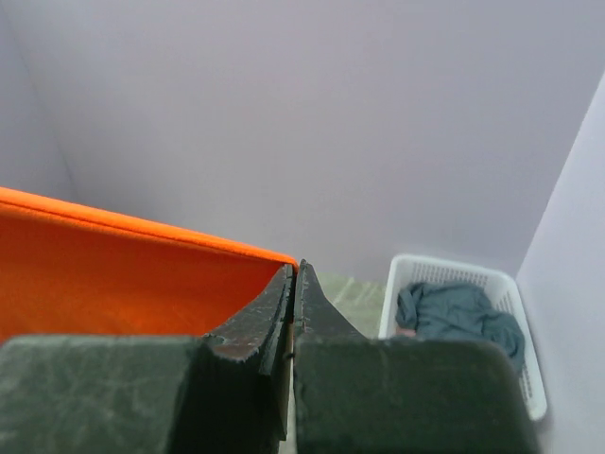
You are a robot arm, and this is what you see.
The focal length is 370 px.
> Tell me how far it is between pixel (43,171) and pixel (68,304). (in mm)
958 millimetres.
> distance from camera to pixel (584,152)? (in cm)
61.8 centimetres.
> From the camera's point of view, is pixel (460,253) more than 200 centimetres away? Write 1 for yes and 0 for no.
0
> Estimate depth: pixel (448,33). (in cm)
61.7 centimetres.
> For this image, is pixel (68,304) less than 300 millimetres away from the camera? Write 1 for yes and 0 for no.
1
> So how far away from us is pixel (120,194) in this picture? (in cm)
102.6 centimetres.
